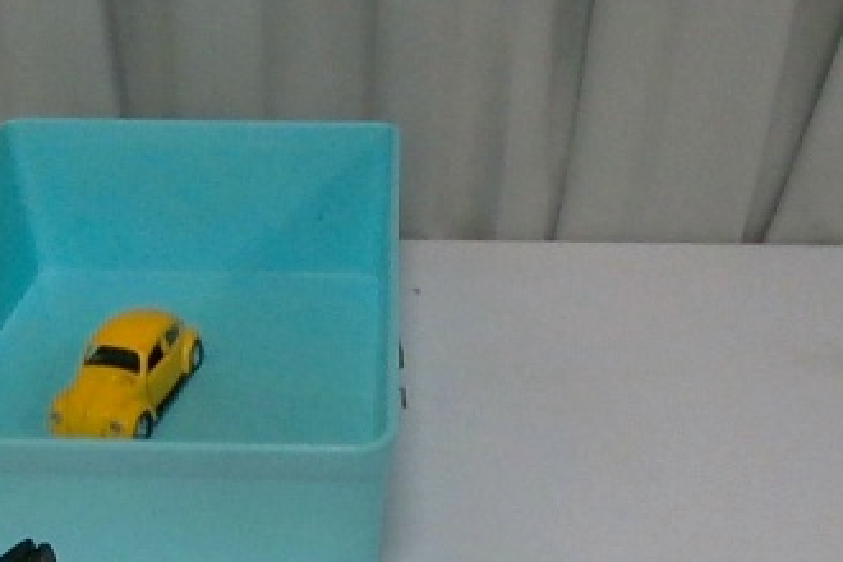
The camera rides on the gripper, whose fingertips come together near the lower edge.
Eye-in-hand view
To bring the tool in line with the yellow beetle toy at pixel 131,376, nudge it left.
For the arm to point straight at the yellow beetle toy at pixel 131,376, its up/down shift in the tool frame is 19.4 cm down.
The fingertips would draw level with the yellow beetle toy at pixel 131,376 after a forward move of 33.8 cm.
